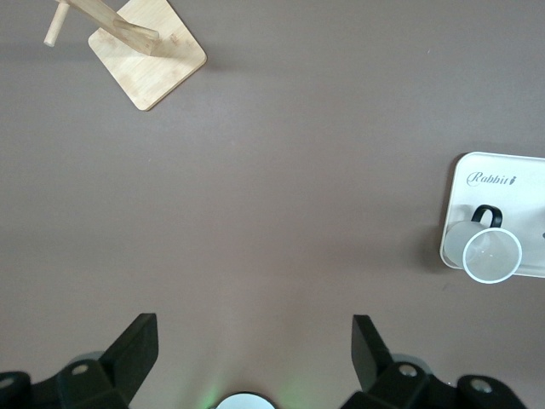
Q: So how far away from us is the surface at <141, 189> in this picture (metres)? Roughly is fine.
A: 0.64 m
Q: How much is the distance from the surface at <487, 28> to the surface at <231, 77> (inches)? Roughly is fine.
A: 18 in
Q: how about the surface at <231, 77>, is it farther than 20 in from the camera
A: yes
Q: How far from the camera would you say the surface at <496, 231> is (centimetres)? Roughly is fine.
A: 56 cm
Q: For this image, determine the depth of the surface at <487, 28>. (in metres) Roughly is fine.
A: 0.57 m
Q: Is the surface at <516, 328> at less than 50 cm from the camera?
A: no
